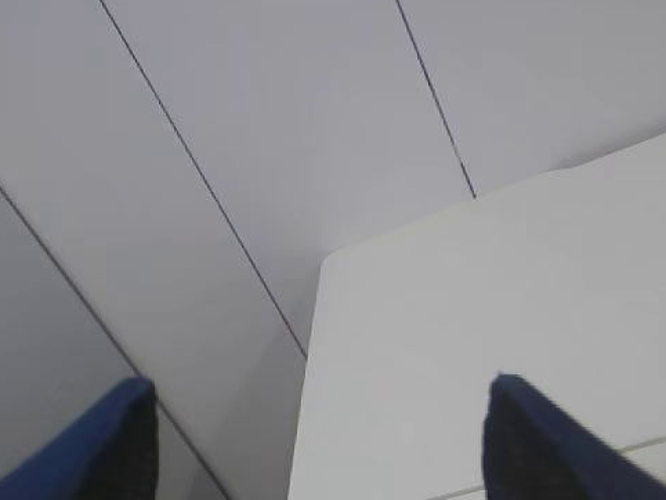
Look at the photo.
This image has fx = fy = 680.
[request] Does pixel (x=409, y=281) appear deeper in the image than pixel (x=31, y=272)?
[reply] nope
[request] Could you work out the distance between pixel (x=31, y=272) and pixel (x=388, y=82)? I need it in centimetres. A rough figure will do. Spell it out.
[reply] sixty-nine centimetres
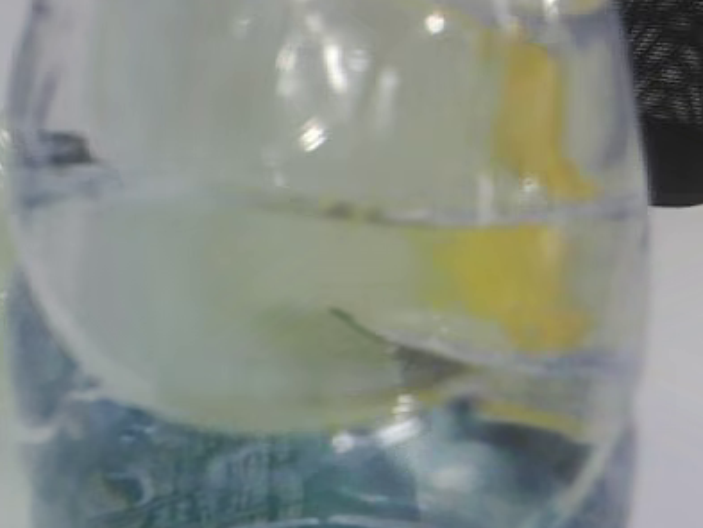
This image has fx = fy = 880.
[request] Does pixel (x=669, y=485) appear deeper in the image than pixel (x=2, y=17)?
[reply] nope
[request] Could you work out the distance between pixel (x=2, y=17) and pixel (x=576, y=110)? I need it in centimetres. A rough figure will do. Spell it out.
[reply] forty centimetres
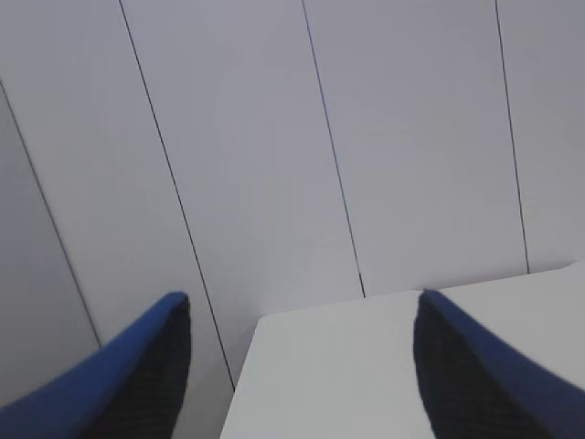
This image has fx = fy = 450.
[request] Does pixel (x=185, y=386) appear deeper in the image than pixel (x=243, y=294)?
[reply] nope
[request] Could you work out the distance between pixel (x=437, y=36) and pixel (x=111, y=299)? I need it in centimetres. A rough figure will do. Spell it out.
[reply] ninety-nine centimetres
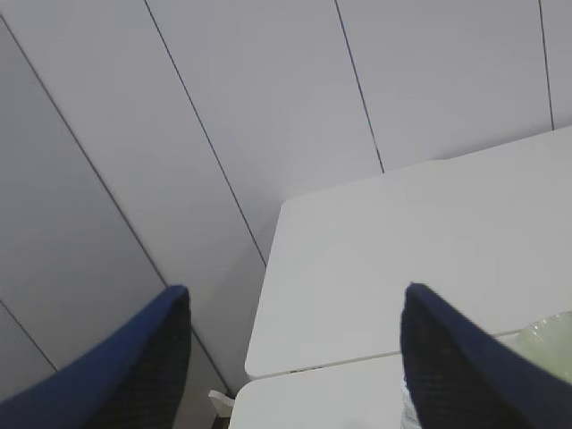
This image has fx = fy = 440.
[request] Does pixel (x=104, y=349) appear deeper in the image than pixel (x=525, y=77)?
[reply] nope
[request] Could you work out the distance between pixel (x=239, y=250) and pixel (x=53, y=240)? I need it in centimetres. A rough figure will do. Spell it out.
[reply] forty-seven centimetres
